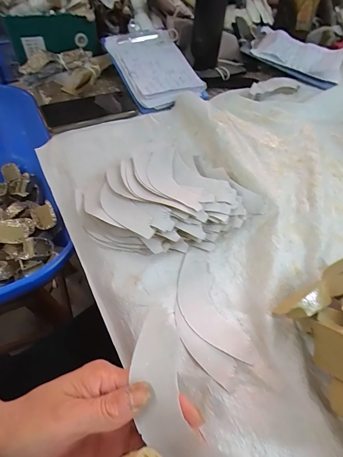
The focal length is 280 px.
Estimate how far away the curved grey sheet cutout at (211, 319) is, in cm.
30.0
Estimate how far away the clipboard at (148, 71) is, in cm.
58.2
